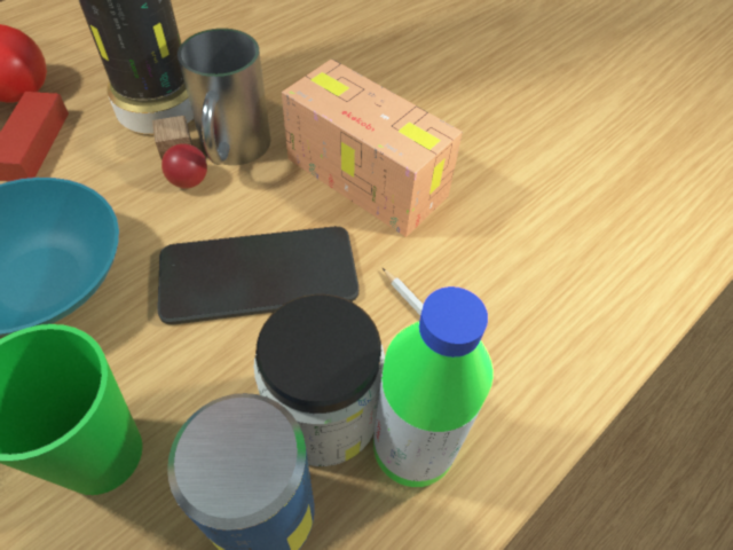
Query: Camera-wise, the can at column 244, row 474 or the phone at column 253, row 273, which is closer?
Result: can
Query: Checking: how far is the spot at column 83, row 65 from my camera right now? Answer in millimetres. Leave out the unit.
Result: 635
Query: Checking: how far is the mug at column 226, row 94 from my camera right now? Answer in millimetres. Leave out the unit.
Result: 491
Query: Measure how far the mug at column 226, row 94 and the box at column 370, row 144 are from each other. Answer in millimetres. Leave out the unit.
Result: 133
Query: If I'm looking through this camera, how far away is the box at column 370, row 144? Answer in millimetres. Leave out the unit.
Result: 465
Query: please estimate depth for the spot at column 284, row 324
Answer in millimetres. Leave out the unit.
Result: 340
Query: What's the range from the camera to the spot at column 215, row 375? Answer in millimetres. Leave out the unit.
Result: 433
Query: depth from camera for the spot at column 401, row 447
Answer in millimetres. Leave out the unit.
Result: 339
